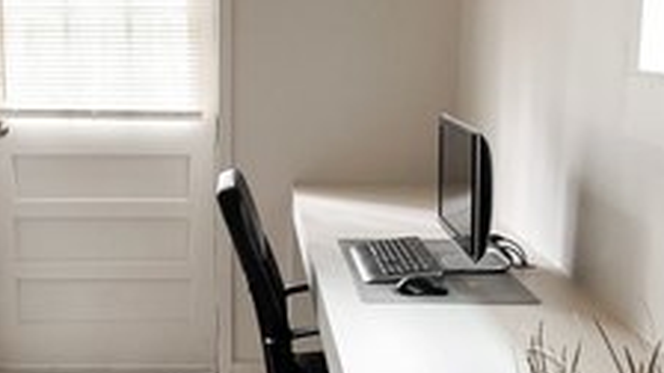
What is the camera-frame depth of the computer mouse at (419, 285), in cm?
266.8
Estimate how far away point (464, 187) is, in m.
2.906
